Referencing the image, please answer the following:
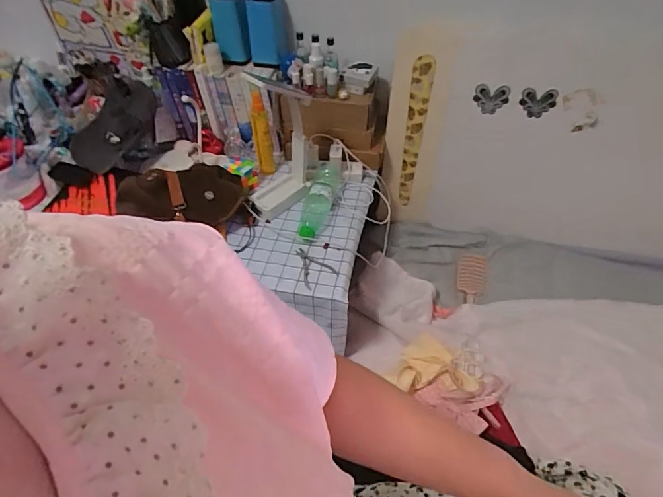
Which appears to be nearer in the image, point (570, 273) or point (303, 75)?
point (303, 75)

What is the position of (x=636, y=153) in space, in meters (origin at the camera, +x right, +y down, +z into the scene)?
(0.733, -0.228, 1.015)

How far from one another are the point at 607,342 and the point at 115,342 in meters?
1.095

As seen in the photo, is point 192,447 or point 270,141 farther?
point 270,141

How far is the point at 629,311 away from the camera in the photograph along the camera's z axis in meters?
1.013

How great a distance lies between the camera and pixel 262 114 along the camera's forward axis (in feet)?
3.313

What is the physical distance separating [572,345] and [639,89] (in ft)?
1.903

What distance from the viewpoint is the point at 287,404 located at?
272 mm

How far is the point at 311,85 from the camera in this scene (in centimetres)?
100.4

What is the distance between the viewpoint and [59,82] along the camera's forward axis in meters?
1.159

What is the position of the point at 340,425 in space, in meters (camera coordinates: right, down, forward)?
(0.008, 0.155, 0.370)

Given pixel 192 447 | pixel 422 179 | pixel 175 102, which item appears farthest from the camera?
pixel 422 179

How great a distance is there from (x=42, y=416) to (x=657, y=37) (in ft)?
3.709

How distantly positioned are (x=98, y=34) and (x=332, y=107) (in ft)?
2.141

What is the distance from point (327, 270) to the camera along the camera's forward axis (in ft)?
2.887

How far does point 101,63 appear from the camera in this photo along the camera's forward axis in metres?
1.158

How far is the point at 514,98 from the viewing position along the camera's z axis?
0.987 meters

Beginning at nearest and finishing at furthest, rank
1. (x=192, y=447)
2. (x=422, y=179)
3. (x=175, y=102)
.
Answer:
(x=192, y=447), (x=175, y=102), (x=422, y=179)

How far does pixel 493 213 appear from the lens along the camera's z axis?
130.6cm

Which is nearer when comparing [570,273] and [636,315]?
[636,315]

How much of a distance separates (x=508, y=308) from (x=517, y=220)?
1.091 ft

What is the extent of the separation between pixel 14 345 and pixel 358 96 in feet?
3.181

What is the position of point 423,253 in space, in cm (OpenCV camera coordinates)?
(26.0, 1.4, 119.9)
